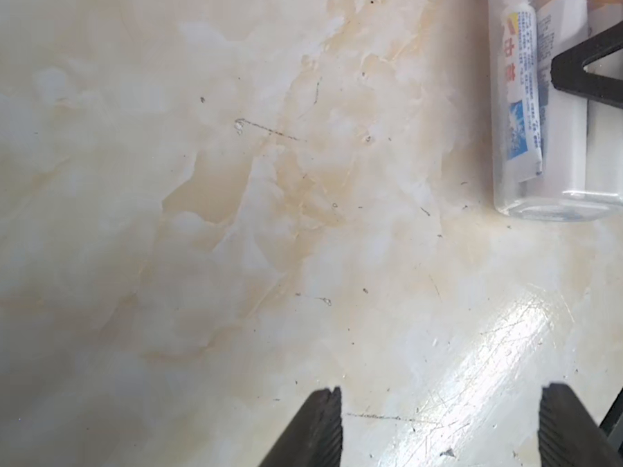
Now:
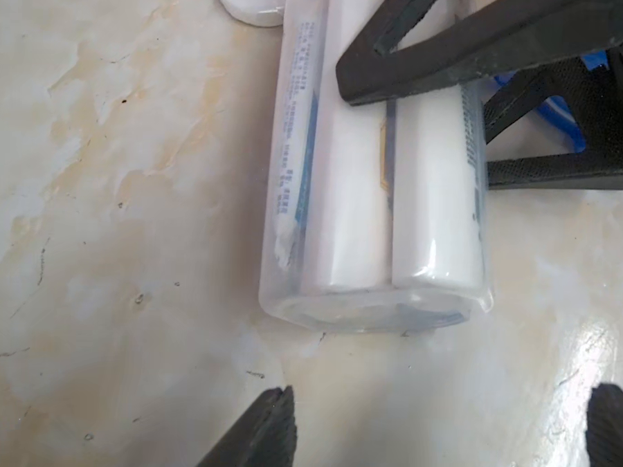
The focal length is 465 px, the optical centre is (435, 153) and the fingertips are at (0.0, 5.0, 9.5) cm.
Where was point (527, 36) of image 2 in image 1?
out of view
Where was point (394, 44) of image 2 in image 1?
[591, 63]
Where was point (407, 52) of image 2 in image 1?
[605, 79]
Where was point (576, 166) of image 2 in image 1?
out of view
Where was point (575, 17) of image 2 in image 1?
out of view
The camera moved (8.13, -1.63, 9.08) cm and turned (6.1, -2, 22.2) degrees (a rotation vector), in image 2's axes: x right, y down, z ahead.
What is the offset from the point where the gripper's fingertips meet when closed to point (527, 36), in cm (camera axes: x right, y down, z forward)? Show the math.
Same point in image 1: out of view, so can't triangulate
Depth ≈ 10.8 cm
Right of the camera ≈ 2.1 cm
Down from the camera ≈ -2.5 cm
From the fingertips = (right, down, depth) - fingertips = (2.1, -2.5, 10.8) - (0.0, 5.0, 9.5) = (2.1, -7.5, 1.3) cm
If I closed now, would that point be between the fingertips? no
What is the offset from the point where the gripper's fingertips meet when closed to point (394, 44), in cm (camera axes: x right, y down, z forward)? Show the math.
Same point in image 1: (591, 63)
Lens distortion: small
With the camera's turn undone = (591, 63) rotated by (-6.1, 2, -22.2) degrees = (569, 57)
Shift in x = 569 - 394 = 175 px
Pixels from centre = 569 - 435 = 134 px
Depth = (focal length · move right - pixels from centre · move ahead) / shift = (465 · 8.13 - 134 · 9.08) / 175 = (3780.45 - 1216.72) / 175 = 2563.73 / 175 = 14.6 cm
Right of the camera ≈ -1.3 cm
Down from the camera ≈ -3.2 cm
From the fingertips = (right, down, depth) - fingertips = (-1.3, -3.2, 14.6) - (0.0, 5.0, 9.5) = (-1.3, -8.2, 5.1) cm
If I closed now, would that point be between the fingertips? no
